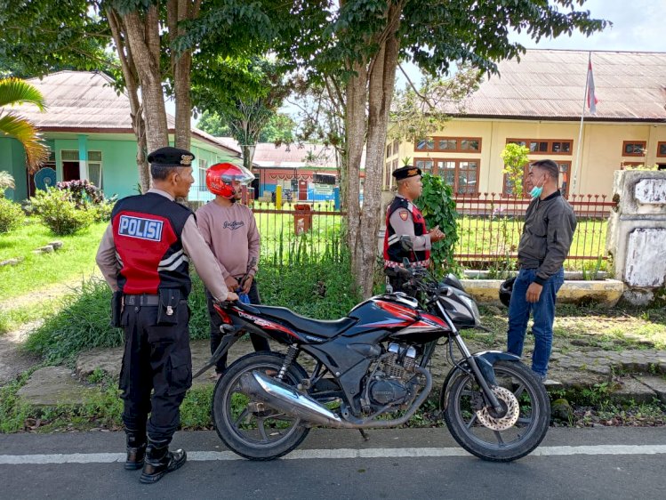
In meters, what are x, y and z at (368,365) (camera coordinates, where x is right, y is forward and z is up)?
(0.22, 3.21, -0.73)

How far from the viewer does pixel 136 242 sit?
9.60 ft

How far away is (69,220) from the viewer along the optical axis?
40.6 feet

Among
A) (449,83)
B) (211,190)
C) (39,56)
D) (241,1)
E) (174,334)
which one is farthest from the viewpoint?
(449,83)

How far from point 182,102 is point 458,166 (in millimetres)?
15901

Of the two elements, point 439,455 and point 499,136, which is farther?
point 499,136

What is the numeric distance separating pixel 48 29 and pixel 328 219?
4221 mm

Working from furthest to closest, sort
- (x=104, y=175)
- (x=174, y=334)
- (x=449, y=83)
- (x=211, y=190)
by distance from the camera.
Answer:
(x=104, y=175) → (x=449, y=83) → (x=211, y=190) → (x=174, y=334)

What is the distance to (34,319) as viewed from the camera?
6.37 meters

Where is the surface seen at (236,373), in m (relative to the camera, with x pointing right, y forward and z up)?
(-0.63, 3.28, -0.80)

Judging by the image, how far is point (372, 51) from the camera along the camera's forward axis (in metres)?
5.23

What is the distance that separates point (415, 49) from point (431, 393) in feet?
12.9

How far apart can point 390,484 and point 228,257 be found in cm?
212

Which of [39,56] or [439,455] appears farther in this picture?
[39,56]

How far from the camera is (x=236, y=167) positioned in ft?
13.5

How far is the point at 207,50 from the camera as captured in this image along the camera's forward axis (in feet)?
20.3

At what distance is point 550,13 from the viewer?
5592mm

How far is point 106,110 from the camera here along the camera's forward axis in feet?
57.8

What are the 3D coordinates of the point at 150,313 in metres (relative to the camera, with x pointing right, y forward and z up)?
(-1.07, 2.97, -0.37)

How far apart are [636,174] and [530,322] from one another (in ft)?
8.68

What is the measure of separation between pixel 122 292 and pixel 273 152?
42878 mm

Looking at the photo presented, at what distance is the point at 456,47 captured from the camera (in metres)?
5.15

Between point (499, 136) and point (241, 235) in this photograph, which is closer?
point (241, 235)
